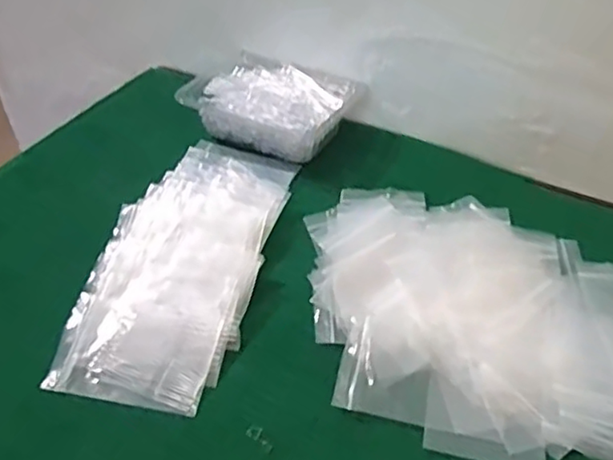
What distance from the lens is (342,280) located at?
520mm

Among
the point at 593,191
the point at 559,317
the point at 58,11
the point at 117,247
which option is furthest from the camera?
the point at 58,11

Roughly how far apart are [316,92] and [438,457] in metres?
0.403

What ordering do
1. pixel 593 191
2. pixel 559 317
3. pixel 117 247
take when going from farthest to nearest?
1. pixel 593 191
2. pixel 117 247
3. pixel 559 317

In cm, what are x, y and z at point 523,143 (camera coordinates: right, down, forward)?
(21.9, -8.8, 63.0)

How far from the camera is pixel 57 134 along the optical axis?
71.9cm

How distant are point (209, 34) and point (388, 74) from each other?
46.9cm

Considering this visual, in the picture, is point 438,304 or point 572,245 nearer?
point 438,304

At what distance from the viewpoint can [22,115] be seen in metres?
1.088

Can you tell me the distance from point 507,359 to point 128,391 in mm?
282

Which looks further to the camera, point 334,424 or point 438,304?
point 438,304

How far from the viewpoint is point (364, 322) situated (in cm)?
49.4

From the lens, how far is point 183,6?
102.0cm

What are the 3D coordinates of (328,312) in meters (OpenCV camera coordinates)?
(0.018, 0.067, 0.505)

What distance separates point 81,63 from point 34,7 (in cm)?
14.3

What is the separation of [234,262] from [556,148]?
34.1 cm

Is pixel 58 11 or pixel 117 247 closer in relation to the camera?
pixel 117 247

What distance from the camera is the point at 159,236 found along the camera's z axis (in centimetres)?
55.4

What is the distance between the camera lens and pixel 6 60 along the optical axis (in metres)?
1.041

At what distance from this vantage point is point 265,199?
1.965 feet

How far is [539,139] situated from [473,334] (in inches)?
9.68

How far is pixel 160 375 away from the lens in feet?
1.544

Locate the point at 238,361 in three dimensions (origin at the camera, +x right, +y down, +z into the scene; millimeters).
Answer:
(-53, 102, 487)
